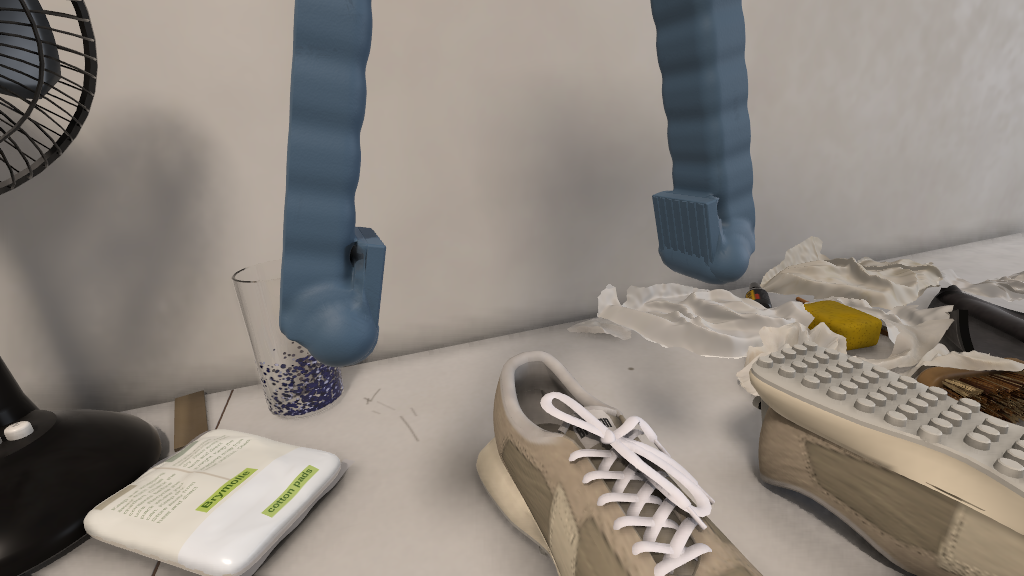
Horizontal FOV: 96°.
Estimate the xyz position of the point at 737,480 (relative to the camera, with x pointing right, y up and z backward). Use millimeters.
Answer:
(177, -151, -362)

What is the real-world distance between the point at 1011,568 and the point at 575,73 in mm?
554

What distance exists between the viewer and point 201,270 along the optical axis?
1.636 ft

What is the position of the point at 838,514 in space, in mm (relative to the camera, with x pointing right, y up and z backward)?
(209, -145, -296)

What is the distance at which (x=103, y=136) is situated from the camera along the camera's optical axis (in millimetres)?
438

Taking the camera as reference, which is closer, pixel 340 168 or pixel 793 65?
pixel 340 168

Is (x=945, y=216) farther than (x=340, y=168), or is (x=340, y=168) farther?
(x=945, y=216)

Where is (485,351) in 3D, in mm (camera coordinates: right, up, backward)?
(-34, -82, -594)

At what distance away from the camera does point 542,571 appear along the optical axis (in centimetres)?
29.8

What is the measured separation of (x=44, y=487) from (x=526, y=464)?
1.170ft

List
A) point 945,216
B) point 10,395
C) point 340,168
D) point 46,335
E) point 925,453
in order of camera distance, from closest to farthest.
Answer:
point 340,168
point 925,453
point 10,395
point 46,335
point 945,216

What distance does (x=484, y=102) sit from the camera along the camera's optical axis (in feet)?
1.785

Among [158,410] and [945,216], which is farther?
[945,216]

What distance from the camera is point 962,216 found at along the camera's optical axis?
907mm

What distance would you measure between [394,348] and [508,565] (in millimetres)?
347

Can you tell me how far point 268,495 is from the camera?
342 millimetres

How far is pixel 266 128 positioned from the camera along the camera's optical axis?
480 millimetres

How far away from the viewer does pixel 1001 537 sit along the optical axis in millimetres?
224

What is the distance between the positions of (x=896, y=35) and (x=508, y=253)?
70.4cm

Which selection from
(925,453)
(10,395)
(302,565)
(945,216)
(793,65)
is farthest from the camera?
(945,216)

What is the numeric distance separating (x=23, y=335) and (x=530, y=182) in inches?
22.06

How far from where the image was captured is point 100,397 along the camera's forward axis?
50.3 cm

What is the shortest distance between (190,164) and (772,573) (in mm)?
601
